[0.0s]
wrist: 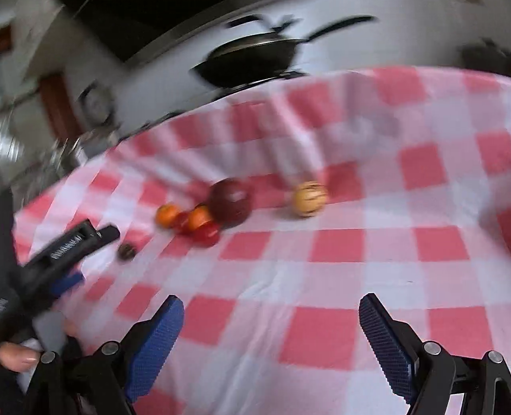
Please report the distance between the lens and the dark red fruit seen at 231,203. Approximately 32.4 centimetres.
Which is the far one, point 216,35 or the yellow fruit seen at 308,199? Point 216,35 is farther.
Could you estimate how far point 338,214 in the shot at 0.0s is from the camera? Around 30.1 centimetres.
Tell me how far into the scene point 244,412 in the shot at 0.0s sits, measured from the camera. The camera is 12.7 centimetres from point 244,412 in the shot at 0.0s.
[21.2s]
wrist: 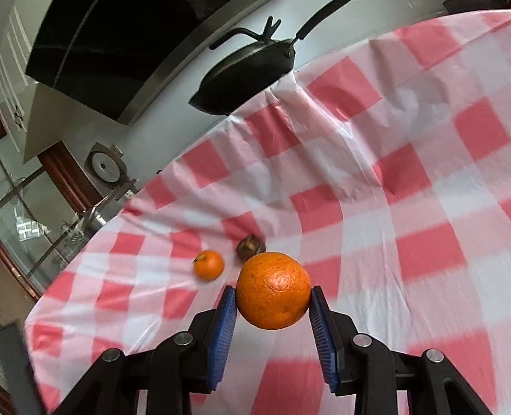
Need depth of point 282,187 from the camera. Approximately 30.5 centimetres.
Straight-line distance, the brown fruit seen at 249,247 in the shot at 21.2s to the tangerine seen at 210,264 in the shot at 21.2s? Somewhere around 6.8 centimetres.
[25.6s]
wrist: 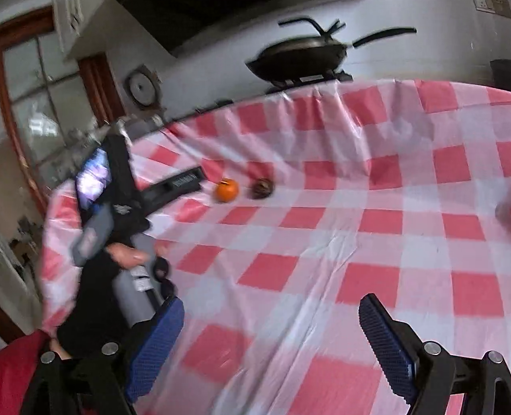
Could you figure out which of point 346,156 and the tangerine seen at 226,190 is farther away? The tangerine seen at 226,190 is further away.
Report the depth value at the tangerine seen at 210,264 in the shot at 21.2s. It's 34.0 centimetres away.
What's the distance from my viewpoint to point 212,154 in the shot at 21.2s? I'd estimate 31.1 centimetres.
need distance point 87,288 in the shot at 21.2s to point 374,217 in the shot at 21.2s Somewhere around 42.6 centimetres.
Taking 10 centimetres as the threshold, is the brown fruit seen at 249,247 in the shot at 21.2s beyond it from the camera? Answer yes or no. yes
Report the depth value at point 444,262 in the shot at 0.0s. About 18.0 centimetres from the camera.
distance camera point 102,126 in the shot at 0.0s Depth: 112.1 centimetres.
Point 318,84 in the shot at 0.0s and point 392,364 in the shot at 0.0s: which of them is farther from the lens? That's point 318,84 in the shot at 0.0s.
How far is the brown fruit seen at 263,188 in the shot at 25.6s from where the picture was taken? Close to 43.8 centimetres.
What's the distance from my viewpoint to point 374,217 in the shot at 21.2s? Its depth is about 24.6 centimetres.
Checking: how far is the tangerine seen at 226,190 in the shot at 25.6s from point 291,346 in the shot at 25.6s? Roughly 32.7 centimetres in a straight line.
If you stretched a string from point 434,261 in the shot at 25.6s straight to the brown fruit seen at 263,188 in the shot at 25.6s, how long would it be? Roughly 30.5 centimetres in a straight line.
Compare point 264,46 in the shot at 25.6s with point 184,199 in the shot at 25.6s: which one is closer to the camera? Point 184,199 in the shot at 25.6s is closer.
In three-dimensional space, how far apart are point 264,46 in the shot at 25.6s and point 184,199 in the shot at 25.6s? About 79.8 centimetres, straight-line.
